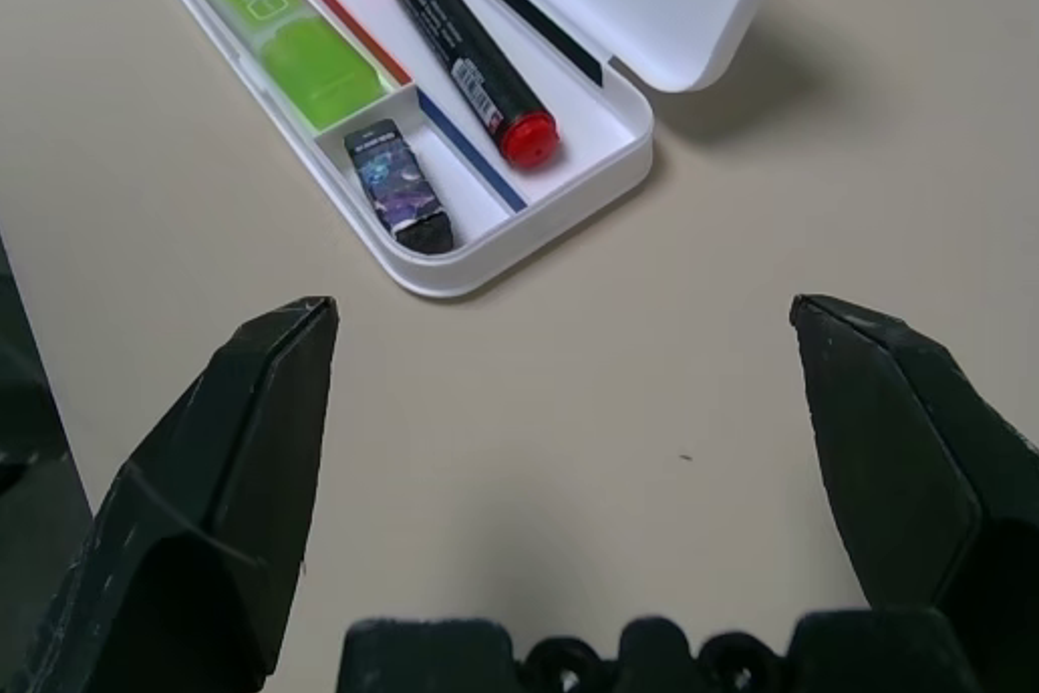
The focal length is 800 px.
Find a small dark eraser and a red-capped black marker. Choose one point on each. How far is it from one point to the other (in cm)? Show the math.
Small dark eraser: pixel (397, 188), depth ≈ 21.5 cm
Red-capped black marker: pixel (518, 119), depth ≈ 22.2 cm
Offset in the image plane ≈ 3.8 cm
Depth offset = 22.2 - 21.5 = 0.7 cm
Distance = sqrt(offset in the image plane^2 + depth offset^2) = sqrt(3.8^2 + 0.7^2) = 3.9 cm
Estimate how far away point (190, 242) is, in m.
0.231
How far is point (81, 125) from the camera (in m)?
0.260
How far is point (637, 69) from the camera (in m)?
0.225
